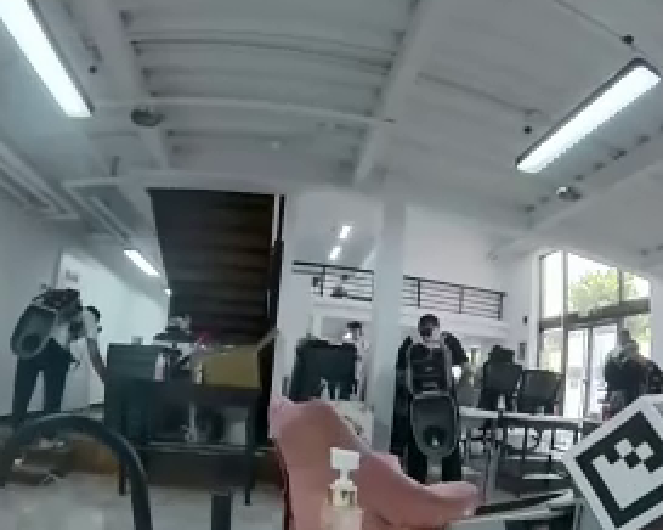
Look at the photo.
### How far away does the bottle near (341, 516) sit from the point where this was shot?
0.39m

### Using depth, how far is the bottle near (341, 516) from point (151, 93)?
3.12m

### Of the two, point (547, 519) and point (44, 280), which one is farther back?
point (44, 280)

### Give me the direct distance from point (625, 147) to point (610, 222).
1.37m

